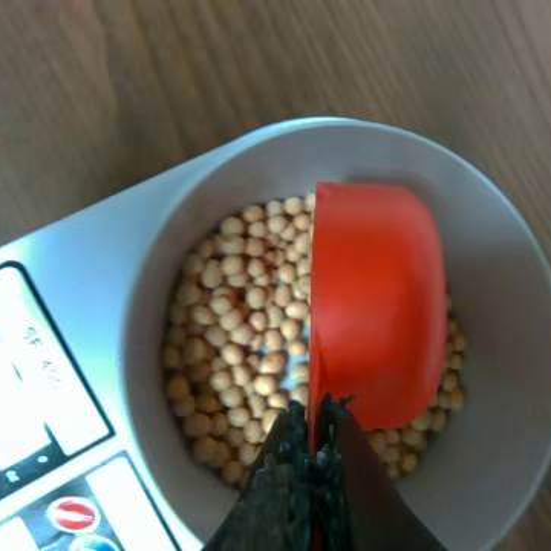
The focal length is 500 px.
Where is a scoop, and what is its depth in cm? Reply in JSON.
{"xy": [377, 259], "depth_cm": 10.6}
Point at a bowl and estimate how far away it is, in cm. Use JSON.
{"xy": [469, 489], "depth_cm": 14.2}
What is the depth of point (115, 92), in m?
0.201
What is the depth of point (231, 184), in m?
0.135
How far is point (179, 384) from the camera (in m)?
0.139
